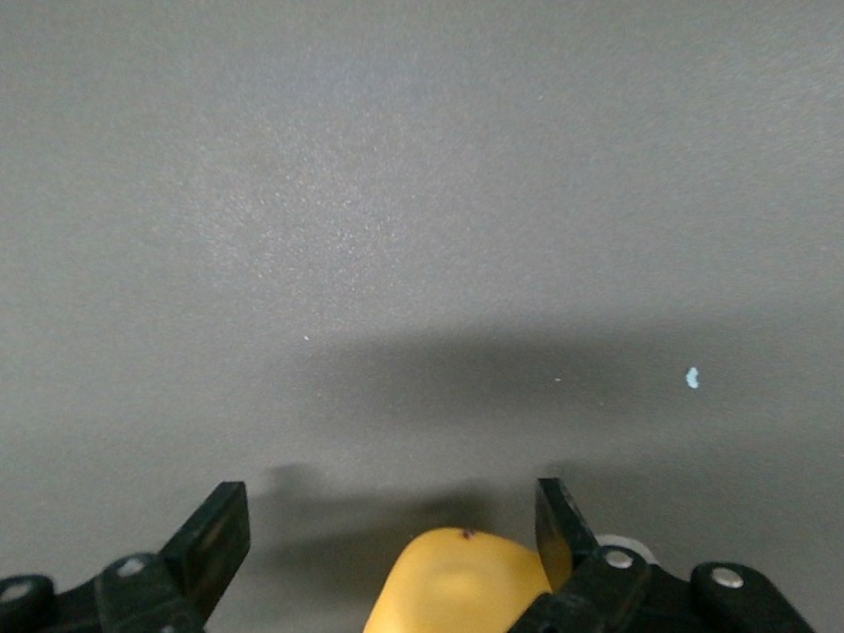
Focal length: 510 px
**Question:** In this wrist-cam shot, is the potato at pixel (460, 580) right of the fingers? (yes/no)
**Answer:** Yes

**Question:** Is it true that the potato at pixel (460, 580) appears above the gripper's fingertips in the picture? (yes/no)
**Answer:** No

